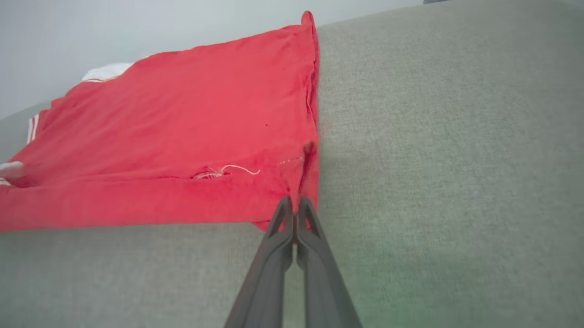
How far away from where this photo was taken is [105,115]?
267mm

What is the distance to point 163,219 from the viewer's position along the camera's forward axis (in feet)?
0.60

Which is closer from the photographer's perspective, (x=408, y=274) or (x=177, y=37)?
(x=408, y=274)

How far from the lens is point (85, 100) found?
292 mm

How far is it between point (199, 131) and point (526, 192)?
263mm

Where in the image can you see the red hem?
[292,177]

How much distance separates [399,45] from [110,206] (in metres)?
0.32

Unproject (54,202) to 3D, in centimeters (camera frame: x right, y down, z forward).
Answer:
(-23.5, 3.8, 20.8)

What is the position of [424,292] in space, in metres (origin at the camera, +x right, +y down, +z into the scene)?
(0.079, 0.077, 0.131)

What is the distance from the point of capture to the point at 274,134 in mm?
193

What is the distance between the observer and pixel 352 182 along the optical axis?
168mm

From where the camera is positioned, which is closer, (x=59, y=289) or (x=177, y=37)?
(x=59, y=289)

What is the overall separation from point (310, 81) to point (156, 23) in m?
0.41

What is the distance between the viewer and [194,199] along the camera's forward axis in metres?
0.18

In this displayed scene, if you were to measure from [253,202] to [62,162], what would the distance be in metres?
0.24

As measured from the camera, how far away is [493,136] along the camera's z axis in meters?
0.16

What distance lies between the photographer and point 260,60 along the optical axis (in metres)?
0.25
